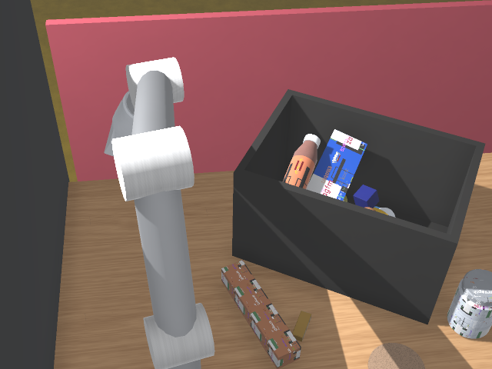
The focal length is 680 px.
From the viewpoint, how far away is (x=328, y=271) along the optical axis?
4.030 feet

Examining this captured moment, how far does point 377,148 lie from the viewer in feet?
4.330

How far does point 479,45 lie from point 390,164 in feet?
1.536

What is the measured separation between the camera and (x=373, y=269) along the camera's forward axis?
1.176 m

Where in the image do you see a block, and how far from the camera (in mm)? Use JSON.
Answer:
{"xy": [366, 197], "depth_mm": 1204}

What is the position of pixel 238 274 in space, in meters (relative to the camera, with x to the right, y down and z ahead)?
(-0.013, 0.163, 1.233)

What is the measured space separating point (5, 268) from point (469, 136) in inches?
51.63

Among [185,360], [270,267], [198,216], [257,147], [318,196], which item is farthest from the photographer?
[198,216]

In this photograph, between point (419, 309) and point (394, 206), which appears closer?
point (419, 309)

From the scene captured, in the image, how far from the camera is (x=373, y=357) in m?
1.158

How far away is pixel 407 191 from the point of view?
136.0 cm

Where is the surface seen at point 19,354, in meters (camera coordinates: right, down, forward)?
(-0.299, 0.224, 0.904)

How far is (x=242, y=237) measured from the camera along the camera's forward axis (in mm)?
1265

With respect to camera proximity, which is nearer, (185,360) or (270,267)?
(185,360)

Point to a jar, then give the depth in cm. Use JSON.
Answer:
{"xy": [472, 305], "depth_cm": 113.3}

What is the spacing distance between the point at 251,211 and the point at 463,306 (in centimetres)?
39.3

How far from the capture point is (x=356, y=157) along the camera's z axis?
1.269 m

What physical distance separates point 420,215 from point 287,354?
444 millimetres

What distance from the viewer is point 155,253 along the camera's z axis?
33.54 inches
